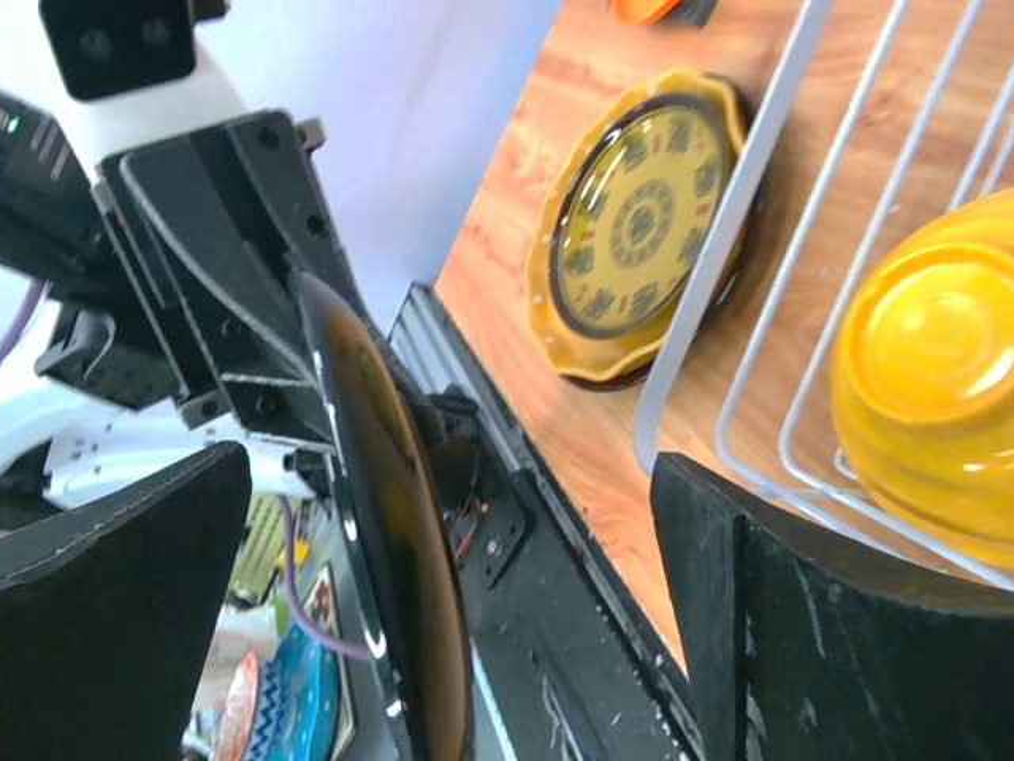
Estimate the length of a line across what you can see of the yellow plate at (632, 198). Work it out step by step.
Real span ~ 19.3 cm
Opposite edges: (561, 372), (687, 69)
Span in pixels = sqrt((687 - 561)**2 + (372 - 69)**2) = 328 px
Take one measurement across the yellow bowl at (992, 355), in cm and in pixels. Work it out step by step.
Real span ~ 11.5 cm
Opposite edges: (992, 195), (992, 563)
Span in pixels = 563 - 195 = 368 px
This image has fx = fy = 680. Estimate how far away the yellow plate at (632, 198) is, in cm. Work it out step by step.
Depth = focal length * real span / span in pixels = 680 * 19.3 / 328 = 40.0 cm
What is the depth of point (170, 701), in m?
0.11
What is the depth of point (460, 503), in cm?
54.5
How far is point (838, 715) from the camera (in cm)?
7.1
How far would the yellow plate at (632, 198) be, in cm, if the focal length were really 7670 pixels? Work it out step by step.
Depth = focal length * real span / span in pixels = 7670 * 19.3 / 328 = 451.3 cm
